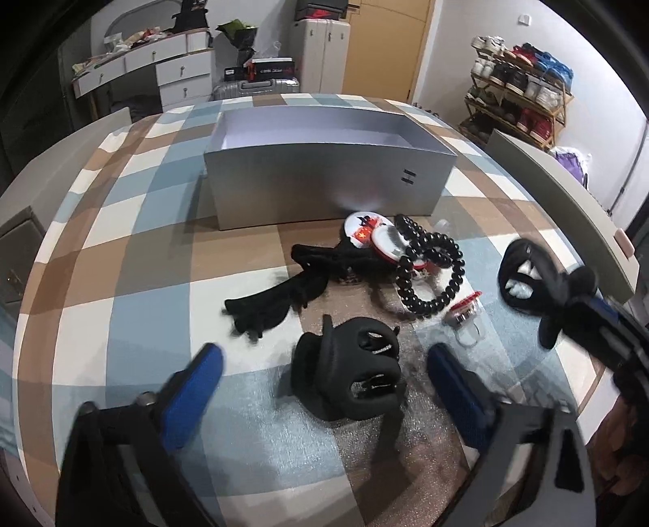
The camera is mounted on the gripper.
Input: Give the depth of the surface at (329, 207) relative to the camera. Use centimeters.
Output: 17.8 centimeters
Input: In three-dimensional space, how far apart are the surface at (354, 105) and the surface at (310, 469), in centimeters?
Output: 54.7 centimeters
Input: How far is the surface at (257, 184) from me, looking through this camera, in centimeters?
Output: 14.8 centimeters
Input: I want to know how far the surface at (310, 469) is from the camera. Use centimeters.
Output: 9.0 centimeters
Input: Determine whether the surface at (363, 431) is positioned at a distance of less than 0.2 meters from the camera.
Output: yes
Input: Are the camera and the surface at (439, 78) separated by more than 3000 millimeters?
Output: no
